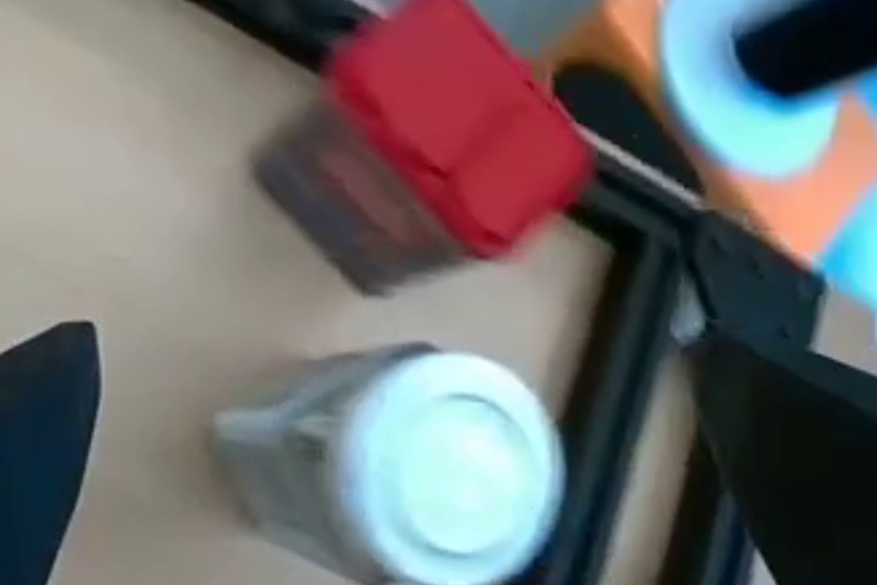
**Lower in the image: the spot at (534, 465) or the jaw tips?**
the spot at (534, 465)

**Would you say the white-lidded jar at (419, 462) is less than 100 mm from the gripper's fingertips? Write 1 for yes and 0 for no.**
1

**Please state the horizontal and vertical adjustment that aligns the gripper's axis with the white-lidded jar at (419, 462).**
right: 10 mm / down: 48 mm

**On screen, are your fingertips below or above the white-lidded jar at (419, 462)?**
above

